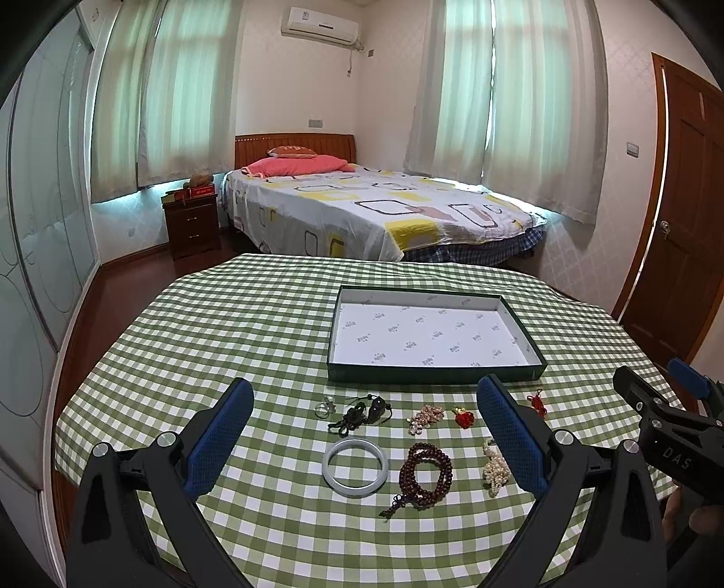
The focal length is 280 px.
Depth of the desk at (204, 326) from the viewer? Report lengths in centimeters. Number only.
43.5

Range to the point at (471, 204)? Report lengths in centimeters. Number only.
133.5

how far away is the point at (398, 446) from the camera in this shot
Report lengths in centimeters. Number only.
27.9

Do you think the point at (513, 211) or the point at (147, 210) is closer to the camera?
point at (513, 211)

